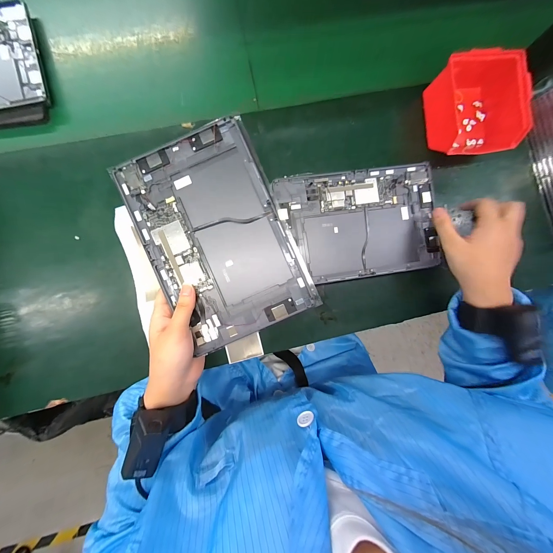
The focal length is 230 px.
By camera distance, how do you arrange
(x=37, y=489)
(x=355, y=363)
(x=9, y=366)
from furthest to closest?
1. (x=37, y=489)
2. (x=355, y=363)
3. (x=9, y=366)

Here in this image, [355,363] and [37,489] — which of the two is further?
[37,489]

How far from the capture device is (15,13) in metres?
0.36

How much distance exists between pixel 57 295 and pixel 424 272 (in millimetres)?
581

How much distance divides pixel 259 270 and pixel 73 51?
1.556 ft

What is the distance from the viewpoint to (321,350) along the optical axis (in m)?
0.52

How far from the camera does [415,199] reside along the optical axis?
376mm

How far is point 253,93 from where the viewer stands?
0.39 meters

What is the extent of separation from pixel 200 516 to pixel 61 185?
46.5 centimetres

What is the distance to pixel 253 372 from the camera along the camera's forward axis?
477 mm

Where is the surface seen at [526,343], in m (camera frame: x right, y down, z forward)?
(0.289, 0.077, 0.270)

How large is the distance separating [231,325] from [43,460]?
142.2 cm

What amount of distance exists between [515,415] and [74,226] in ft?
1.97

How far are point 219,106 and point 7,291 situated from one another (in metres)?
0.44

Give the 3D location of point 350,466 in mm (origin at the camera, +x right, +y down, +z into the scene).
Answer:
(62, 160, 196)

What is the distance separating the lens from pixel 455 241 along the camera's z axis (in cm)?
32.0

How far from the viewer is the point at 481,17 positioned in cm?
41.3

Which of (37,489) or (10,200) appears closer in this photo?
(10,200)

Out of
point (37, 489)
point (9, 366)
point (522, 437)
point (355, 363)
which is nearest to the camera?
point (522, 437)

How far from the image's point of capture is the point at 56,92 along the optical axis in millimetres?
374

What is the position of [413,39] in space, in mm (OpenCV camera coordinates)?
(249, -430, 425)

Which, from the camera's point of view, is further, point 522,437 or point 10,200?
point 10,200

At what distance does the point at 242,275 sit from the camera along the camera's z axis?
294mm
